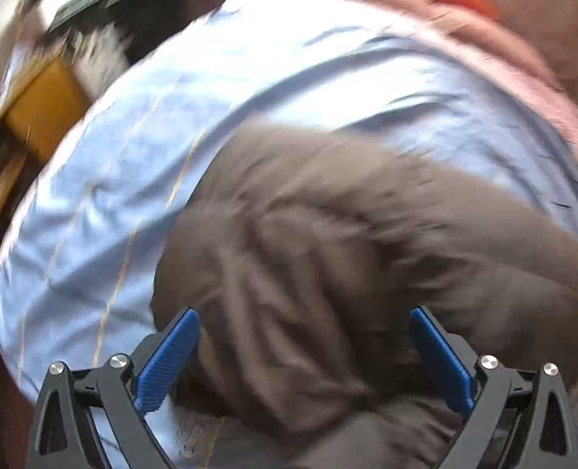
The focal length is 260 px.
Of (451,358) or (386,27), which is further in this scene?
(386,27)

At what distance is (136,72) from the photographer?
38.5 cm

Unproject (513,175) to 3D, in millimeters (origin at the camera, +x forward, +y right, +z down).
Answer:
(285, 361, -98)

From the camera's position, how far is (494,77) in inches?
17.10

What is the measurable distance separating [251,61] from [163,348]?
0.441 meters

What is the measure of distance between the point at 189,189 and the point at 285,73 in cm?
23.2

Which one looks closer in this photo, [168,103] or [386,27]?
[168,103]

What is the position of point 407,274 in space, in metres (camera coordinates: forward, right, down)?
(0.114, 0.058, 0.019)

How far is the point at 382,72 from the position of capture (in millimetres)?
356

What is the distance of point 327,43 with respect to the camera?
15.20 inches

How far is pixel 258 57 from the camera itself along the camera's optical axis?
36.9cm

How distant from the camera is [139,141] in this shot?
0.963 feet

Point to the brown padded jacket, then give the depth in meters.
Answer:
(344,262), 0.121 meters

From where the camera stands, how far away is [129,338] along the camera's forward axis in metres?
0.193

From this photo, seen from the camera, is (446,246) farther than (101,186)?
No

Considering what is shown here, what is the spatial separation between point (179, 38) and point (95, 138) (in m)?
0.348

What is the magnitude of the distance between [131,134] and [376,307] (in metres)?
0.379

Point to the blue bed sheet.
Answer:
[115,171]

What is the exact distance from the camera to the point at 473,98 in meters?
0.362
